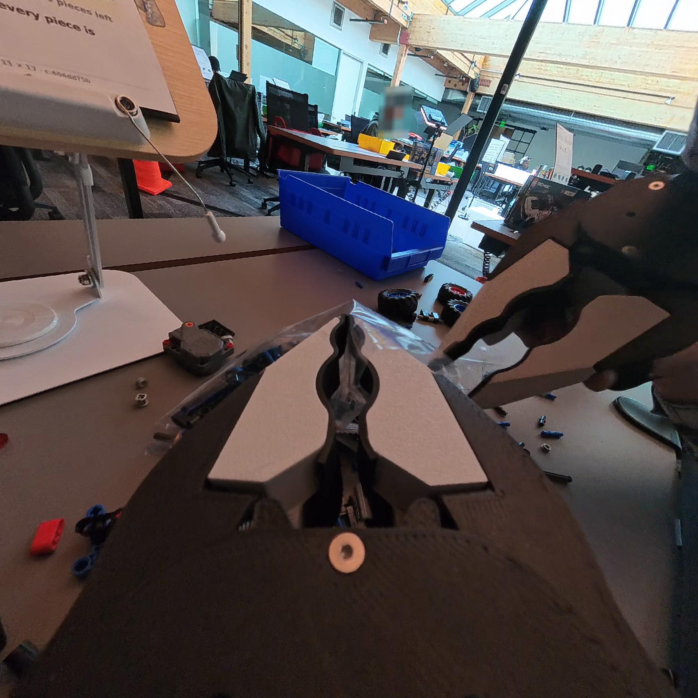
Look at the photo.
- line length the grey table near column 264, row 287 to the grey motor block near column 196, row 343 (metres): 0.171
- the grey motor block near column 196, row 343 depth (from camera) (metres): 0.254
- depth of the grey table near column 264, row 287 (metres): 0.404
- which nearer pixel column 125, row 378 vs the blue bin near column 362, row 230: pixel column 125, row 378
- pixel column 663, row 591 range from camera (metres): 0.205
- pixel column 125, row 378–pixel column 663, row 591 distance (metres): 0.428
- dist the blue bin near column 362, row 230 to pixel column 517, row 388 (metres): 0.402
